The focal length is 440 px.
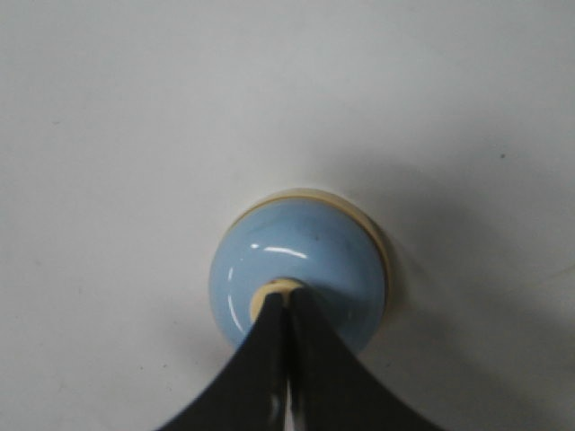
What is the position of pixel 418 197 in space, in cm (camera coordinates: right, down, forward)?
(4.8, -0.3, 15.9)

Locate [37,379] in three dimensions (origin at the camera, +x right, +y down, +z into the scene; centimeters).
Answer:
(-10.7, 7.5, 19.3)

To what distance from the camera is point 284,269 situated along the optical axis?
13.3 centimetres

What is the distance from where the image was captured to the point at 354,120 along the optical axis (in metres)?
0.16

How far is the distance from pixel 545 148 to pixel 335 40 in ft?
0.26

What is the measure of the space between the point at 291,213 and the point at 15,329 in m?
0.14

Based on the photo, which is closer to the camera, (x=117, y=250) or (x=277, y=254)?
(x=277, y=254)

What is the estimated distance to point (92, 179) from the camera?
17.8cm

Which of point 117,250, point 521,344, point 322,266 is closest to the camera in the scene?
point 322,266

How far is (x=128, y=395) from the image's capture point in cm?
18.7

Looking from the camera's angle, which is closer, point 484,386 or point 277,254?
point 277,254

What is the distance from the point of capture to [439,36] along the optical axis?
0.15m

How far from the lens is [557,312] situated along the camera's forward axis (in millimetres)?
156

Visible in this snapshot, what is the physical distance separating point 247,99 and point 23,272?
0.12m

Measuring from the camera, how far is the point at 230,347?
0.18m

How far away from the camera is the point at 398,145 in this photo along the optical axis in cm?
15.8

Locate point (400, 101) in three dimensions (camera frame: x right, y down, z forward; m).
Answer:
(0.041, -0.036, 0.156)

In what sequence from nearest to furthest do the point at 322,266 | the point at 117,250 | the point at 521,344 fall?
the point at 322,266
the point at 521,344
the point at 117,250

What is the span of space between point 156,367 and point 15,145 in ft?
0.35

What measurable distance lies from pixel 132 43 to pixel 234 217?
7.7 centimetres

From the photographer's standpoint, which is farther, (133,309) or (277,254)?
(133,309)

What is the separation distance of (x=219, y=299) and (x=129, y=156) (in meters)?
0.07

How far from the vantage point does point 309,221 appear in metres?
0.14
